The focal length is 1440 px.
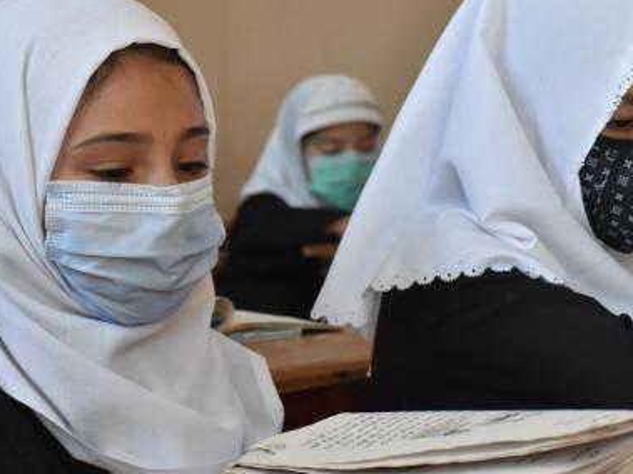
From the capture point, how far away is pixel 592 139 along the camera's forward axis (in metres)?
2.01

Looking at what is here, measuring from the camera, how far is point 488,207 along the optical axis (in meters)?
1.98

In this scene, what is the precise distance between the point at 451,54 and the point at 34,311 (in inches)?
28.2

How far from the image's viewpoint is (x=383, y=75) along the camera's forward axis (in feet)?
19.9

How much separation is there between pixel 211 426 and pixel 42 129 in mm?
461

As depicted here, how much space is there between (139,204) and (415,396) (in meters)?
0.50

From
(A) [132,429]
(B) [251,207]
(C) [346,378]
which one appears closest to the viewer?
(A) [132,429]

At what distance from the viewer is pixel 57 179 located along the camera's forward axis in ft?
6.25

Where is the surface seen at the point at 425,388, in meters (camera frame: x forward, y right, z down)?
(2.05, 0.15, 0.22)

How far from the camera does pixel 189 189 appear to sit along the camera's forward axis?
190 cm

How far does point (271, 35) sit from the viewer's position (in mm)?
6176

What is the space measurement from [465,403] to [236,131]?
4.35 m

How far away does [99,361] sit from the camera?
1.91 m

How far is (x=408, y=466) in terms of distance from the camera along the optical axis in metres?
1.11

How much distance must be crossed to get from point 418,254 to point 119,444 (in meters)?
0.51

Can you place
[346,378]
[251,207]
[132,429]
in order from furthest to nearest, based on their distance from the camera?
[251,207]
[346,378]
[132,429]

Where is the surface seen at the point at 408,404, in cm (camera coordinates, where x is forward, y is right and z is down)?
(207, 13, 24)

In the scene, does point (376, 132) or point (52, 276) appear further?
point (376, 132)

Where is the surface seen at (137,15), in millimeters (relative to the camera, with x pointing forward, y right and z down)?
(1992, -248, -307)

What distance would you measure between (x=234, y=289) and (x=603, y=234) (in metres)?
3.26

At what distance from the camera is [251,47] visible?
619cm

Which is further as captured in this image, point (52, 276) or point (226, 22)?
point (226, 22)

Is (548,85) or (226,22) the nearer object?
(548,85)
